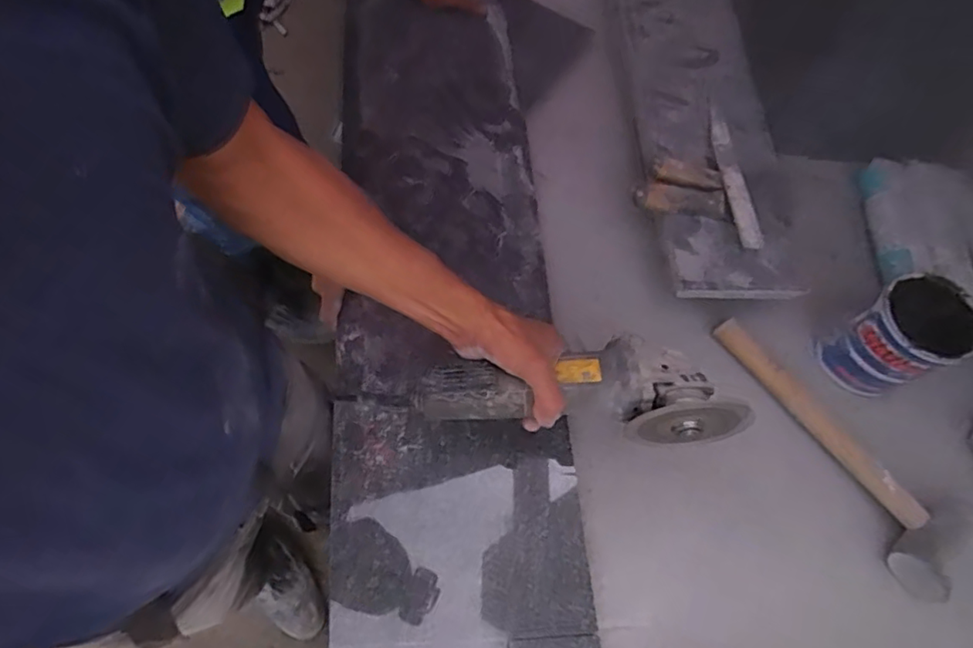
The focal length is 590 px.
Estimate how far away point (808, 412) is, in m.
0.615
